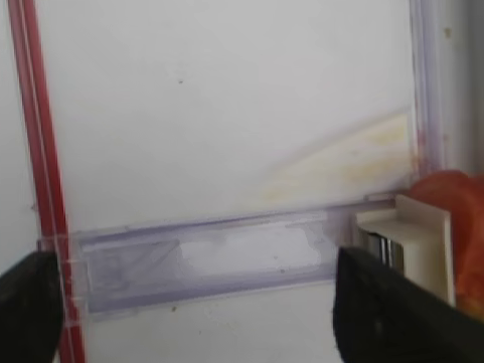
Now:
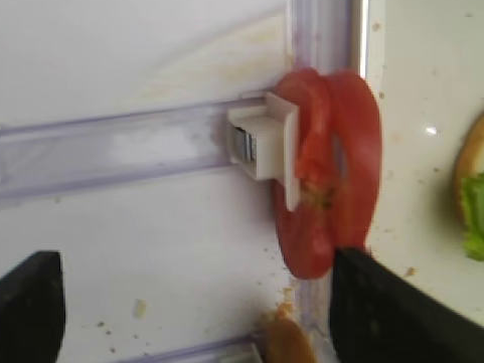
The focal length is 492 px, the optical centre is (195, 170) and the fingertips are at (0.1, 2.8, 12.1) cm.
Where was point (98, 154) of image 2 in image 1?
[217, 259]
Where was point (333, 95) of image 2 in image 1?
out of view
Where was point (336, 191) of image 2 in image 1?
out of view
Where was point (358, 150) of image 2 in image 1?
out of view
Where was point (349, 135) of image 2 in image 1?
out of view
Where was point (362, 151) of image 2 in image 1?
out of view
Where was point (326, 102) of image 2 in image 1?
out of view
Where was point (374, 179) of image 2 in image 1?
out of view
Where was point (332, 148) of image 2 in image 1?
out of view
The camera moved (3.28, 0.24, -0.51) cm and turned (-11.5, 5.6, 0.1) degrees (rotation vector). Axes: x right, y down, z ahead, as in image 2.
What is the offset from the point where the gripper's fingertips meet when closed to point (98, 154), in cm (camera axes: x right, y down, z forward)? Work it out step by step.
In image 1: (217, 259)
Lens distortion: small
Without the rotation = (217, 259) rotated by (11.5, -5.6, -0.1) degrees = (169, 159)
Parallax in x = 169 - 98 = 71 px
Pixels from centre = 169 - 195 = -26 px
Depth = (focal length * move right - pixels from centre * move ahead) / parallax = (492 * 3.28 - (-26) * (-0.51)) / 71 = (1613.76 - 13.26) / 71 = 1600.5 / 71 = 22.5 cm
Right of the camera = (x - centre x) * depth / focal length = (98 - 195) * 22.5 / 492 = -4.4 cm
Down from the camera = (y - centre y) * depth / focal length = (154 - 170) * 22.5 / 492 = -0.7 cm
Offset = (right, down, depth) - fingertips = (-4.4, -0.7, 22.5) - (0.1, 2.8, 12.1) = (-4.5, -3.5, 10.4) cm
Would the fingertips close on that exact spot? no
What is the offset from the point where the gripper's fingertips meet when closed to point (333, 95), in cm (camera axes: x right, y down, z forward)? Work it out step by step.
In image 1: out of view, so can't triangulate
Depth by eye ≈ 18.1 cm
Right of the camera = (x - centre x) * depth / focal length = (333 - 195) * 18.1 / 492 = 5.1 cm
Down from the camera = (y - centre y) * depth / focal length = (95 - 170) * 18.1 / 492 = -2.8 cm
Offset = (right, down, depth) - fingertips = (5.1, -2.8, 18.1) - (0.1, 2.8, 12.1) = (5.0, -5.6, 6.0) cm
Would the fingertips close on that exact spot? no
